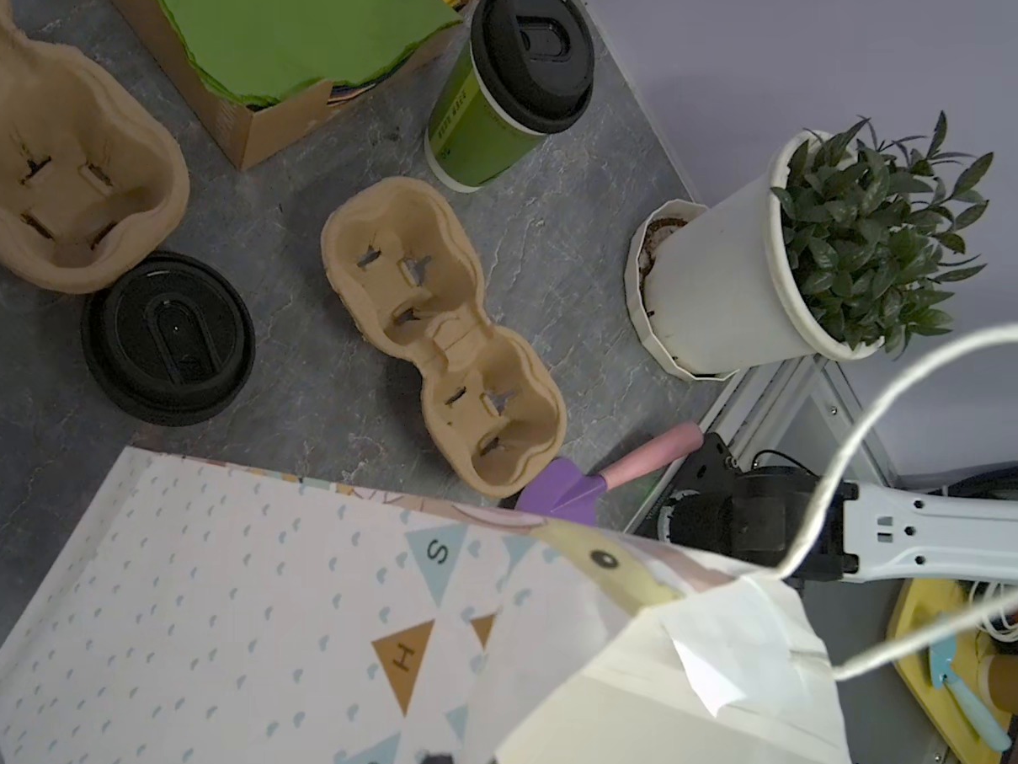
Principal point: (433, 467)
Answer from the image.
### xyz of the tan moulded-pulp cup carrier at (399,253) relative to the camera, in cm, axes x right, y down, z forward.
(-3.5, -14.8, 42.3)

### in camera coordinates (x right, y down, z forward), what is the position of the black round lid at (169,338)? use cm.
(-15.2, -6.6, 31.1)

